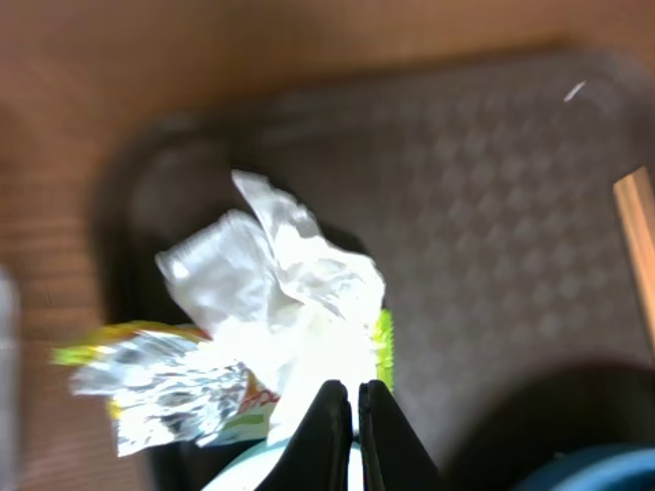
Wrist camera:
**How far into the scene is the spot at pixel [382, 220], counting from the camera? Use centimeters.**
22.9 cm.

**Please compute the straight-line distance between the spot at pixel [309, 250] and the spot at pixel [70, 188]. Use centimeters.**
11.9 cm.

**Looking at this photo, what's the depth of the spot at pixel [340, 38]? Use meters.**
0.233 m.

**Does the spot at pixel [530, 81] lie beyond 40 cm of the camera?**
No.

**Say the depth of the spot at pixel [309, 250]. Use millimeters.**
196 mm.

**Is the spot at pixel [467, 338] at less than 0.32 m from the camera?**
Yes.

